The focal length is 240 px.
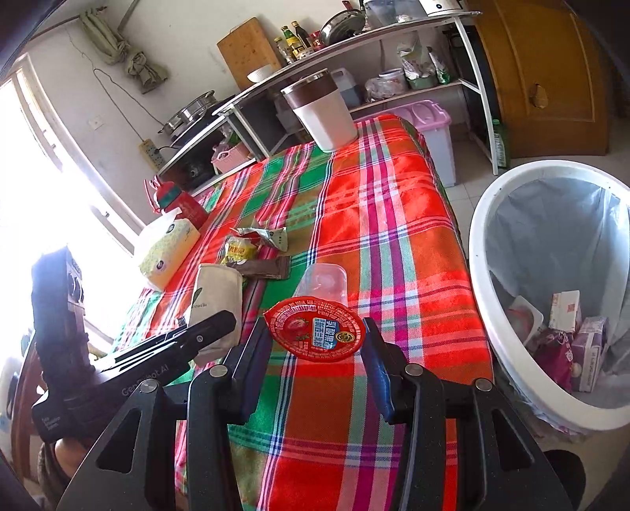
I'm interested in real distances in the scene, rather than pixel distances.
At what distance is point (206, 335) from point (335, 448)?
0.345 feet

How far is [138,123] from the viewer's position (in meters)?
1.036

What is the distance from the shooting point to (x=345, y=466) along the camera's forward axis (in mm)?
96

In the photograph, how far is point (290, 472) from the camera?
4.08 inches

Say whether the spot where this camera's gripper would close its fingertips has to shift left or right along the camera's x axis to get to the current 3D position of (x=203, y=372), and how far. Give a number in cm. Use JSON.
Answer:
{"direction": "left", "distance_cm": 4.0}

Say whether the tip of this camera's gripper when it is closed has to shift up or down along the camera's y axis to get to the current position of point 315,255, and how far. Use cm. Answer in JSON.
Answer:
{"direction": "up", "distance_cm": 4.5}

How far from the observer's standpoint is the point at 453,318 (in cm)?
12.4

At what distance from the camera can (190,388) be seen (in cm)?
6.5

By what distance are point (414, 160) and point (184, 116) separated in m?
1.339

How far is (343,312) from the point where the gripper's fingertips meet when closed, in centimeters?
3.7

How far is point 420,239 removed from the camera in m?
0.173

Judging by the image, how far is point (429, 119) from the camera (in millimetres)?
715

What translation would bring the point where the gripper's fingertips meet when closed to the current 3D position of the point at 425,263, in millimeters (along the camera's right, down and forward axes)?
(78, -38, 29)

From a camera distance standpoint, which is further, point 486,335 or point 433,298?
point 433,298

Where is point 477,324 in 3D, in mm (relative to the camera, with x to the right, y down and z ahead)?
(96, 35, 115)

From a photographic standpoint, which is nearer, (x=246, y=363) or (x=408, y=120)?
(x=246, y=363)

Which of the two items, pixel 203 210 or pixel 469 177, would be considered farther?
pixel 469 177

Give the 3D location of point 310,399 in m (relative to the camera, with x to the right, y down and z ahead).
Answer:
(-0.002, 0.084, 0.135)

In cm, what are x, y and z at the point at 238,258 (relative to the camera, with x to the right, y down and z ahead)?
(-8.0, -0.7, 25.2)

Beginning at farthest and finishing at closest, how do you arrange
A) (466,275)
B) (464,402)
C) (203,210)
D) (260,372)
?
(203,210), (466,275), (260,372), (464,402)

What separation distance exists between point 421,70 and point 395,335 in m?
1.196

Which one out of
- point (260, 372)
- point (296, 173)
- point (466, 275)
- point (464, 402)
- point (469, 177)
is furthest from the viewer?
point (469, 177)

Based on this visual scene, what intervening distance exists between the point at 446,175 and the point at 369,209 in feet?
2.821

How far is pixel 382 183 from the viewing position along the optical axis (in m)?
0.242

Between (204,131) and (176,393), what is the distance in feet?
3.938

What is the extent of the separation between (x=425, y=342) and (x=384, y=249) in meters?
0.086

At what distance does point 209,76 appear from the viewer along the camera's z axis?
1.076 m
